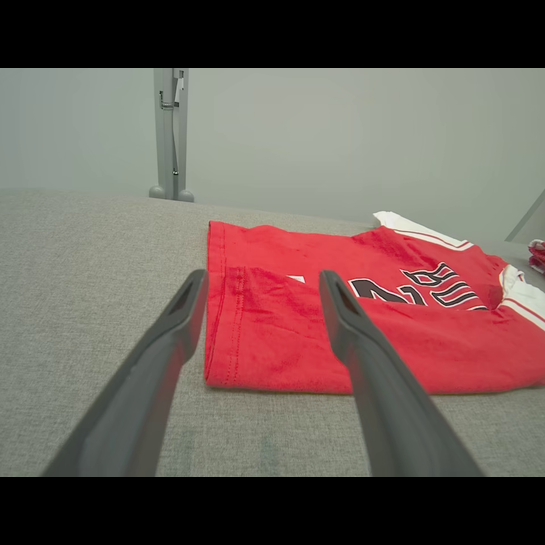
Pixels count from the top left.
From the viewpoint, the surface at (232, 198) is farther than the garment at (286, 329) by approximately 46 cm.
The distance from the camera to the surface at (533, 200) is 73 cm.
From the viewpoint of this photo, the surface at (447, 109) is 58 cm away.
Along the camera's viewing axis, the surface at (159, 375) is 6 cm out.
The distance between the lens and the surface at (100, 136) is 54 cm.
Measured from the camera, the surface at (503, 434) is 20 cm away.
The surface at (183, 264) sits 26 cm from the camera.
